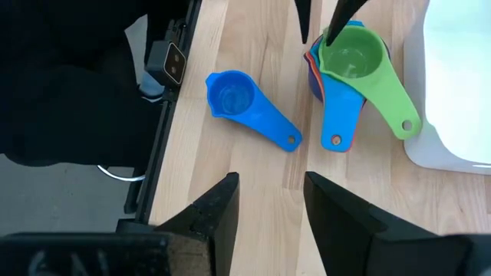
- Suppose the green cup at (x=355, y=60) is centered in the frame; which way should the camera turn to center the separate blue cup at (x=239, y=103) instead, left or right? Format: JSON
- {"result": "left"}
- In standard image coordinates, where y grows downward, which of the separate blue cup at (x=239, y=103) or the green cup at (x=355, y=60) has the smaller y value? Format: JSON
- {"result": "the green cup"}
